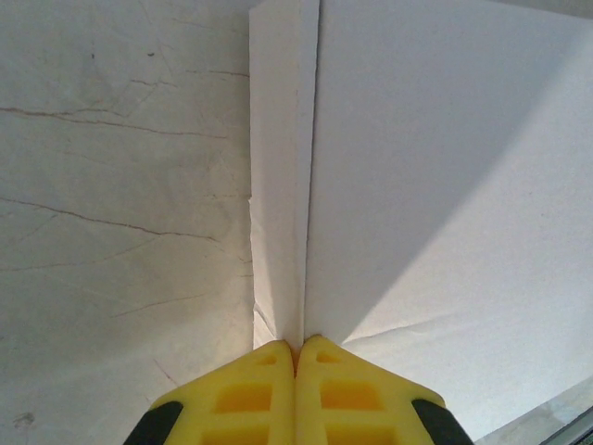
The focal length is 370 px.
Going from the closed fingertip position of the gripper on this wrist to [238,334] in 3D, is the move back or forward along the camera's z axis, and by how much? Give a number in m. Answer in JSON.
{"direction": "forward", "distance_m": 0.019}

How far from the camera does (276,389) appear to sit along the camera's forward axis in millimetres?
67

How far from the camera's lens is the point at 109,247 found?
0.085 metres

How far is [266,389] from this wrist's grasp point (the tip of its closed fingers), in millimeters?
24

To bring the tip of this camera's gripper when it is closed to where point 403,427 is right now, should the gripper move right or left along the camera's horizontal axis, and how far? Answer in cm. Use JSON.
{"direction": "right", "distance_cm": 1.7}

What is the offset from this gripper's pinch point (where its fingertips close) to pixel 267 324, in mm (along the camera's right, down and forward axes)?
(-8, -6, 13)

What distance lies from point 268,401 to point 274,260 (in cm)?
3.9

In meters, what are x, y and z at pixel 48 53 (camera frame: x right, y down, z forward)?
(-0.046, -0.032, 0.068)

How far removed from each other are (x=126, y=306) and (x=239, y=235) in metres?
0.034

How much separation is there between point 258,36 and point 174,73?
2.1cm

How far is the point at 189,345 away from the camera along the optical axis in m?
0.104

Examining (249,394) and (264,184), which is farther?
(264,184)

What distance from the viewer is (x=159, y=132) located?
0.083 meters

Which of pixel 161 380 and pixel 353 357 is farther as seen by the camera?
pixel 161 380

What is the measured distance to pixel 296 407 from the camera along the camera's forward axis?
0.203 feet

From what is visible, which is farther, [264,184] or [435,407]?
[264,184]

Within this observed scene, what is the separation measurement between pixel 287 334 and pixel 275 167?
4.7 centimetres

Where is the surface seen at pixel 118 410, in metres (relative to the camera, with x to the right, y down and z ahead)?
(-0.048, 0.051, 0.099)

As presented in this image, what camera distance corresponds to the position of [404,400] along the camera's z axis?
0.062 m

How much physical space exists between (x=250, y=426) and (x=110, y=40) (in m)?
0.077

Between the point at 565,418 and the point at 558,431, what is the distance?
1.4 cm

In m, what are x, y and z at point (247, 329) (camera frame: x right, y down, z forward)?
(-0.014, 0.033, 0.113)

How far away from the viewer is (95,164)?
7.8cm

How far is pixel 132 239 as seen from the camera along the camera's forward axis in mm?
87

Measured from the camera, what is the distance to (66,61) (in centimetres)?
7.0
